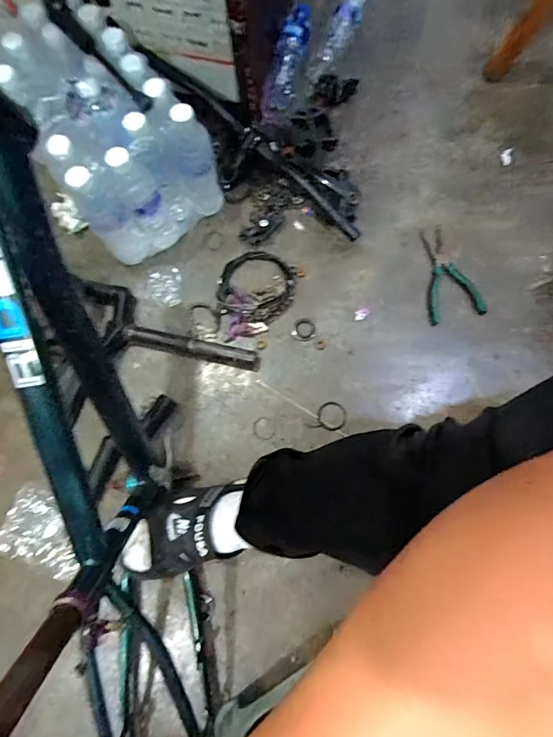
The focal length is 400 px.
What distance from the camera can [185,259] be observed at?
0.759 metres

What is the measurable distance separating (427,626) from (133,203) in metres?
0.673

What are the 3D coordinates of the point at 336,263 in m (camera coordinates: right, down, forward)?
(0.114, -0.198, 0.756)

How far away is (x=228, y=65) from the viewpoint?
726 millimetres

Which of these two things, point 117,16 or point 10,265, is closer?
point 10,265

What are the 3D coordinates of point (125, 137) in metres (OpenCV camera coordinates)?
(-0.226, -0.346, 0.600)

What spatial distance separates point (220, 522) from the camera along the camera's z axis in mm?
572

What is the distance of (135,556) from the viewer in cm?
59.0

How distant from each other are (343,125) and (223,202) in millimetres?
293

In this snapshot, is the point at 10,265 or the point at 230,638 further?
the point at 230,638

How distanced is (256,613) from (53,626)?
366 mm

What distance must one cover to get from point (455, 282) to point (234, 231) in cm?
42.2

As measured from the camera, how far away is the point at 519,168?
788 mm

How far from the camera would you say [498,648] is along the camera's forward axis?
122mm

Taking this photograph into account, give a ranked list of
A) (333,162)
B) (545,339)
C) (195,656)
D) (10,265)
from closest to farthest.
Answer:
(10,265) → (195,656) → (545,339) → (333,162)

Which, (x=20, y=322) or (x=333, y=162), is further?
(x=333, y=162)

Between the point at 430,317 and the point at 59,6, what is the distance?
77.8 cm

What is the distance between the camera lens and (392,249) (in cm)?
76.1

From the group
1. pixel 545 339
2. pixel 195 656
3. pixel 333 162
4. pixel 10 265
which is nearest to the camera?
pixel 10 265

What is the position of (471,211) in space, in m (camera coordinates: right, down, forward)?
(0.376, -0.302, 0.773)

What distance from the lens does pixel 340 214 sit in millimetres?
747

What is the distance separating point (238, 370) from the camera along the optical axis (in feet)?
2.367

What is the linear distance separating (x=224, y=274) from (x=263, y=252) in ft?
0.279
